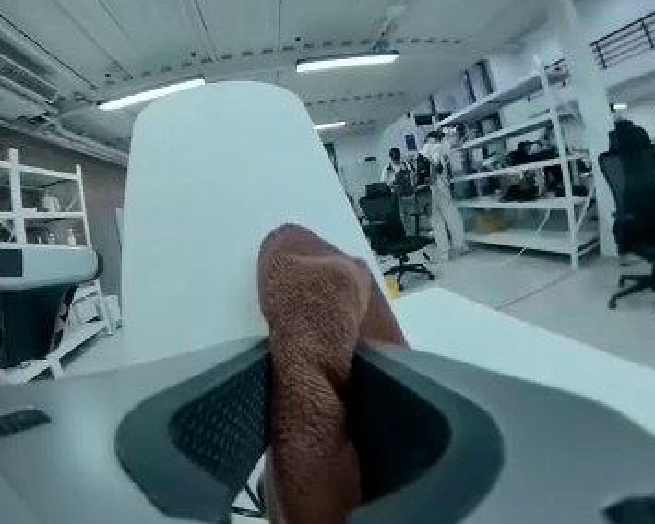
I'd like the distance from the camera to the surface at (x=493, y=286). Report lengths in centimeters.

Roughly 238.6cm.

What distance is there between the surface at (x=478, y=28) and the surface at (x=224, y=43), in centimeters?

The distance is about 316.4cm.

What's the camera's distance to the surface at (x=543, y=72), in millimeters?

That's 1743mm.

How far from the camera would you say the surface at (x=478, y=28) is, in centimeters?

It's 252.4cm away.

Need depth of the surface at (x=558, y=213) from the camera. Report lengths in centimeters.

The surface at (x=558, y=213) sits about 326.2cm away.

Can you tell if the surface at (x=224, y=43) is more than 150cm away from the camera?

yes

